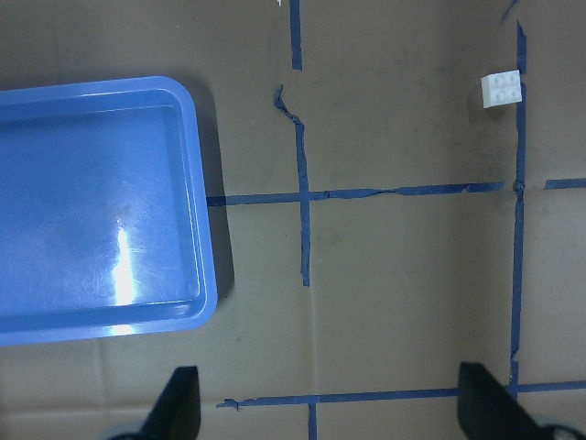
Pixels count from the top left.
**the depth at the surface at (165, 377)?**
Roughly 50.0 cm.

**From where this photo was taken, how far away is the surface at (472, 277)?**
The surface at (472, 277) sits about 48.4 cm away.

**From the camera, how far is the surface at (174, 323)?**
Depth: 45.7 cm.

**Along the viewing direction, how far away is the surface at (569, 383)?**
50.2 cm, roughly.

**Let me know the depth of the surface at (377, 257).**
Looks like 48.0 cm.

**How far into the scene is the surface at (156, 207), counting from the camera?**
47.1 cm.

